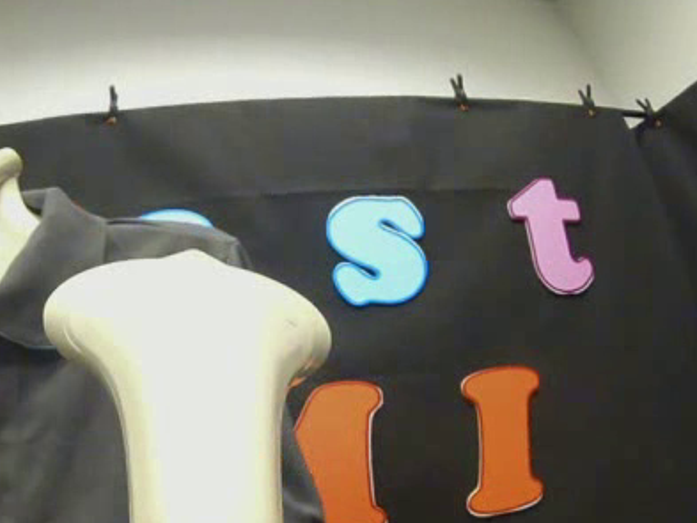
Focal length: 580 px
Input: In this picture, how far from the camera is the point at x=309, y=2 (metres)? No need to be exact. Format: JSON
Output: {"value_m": 2.10}
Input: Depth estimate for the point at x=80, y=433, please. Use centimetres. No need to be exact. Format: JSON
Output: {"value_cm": 31}
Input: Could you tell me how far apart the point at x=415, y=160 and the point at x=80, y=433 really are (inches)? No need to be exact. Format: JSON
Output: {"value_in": 45}
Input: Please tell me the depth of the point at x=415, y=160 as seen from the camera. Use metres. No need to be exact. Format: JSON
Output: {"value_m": 1.32}
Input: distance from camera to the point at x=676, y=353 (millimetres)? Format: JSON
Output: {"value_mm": 1227}
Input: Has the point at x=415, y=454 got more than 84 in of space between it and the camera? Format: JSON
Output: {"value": false}
